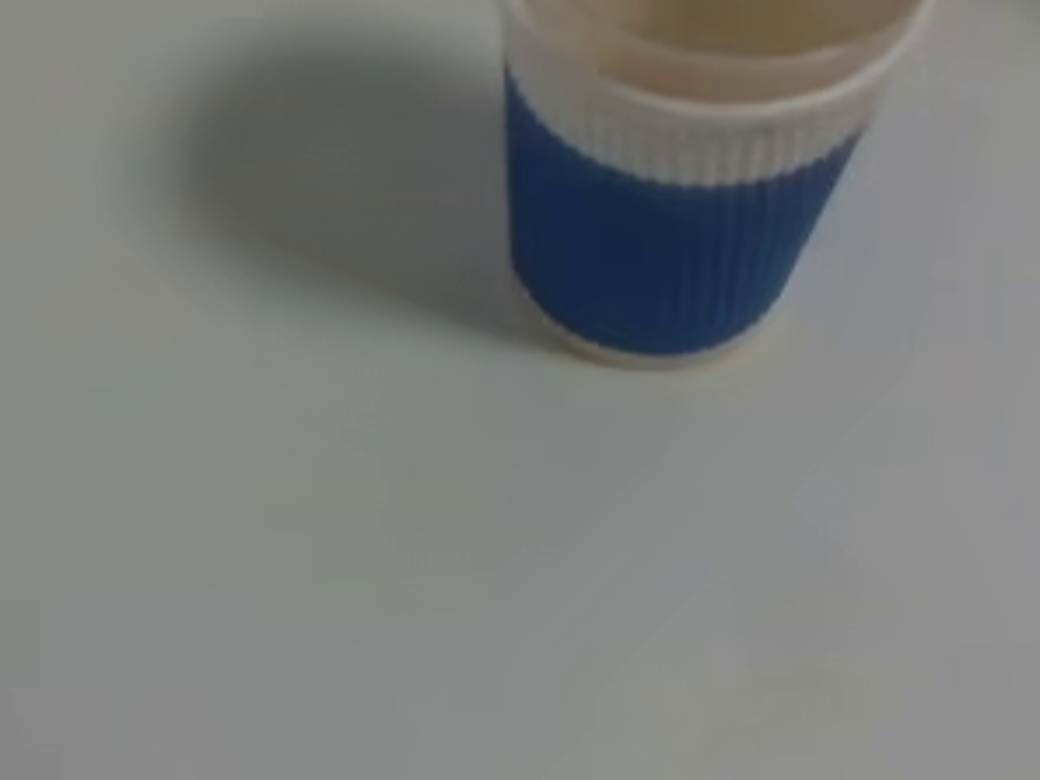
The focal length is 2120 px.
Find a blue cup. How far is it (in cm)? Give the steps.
Location: (684, 96)
Edge pixels: (505, 66), (894, 66)
Span in pixels = 894 − 505 = 389 px
Physical span ≈ 4.0 cm
Depth = focal length × physical span ÷ span in pixels = 2120 × 4.0 ÷ 389 = 21.8 cm
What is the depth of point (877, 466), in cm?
25.8
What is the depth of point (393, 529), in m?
0.254
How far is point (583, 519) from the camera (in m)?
0.255
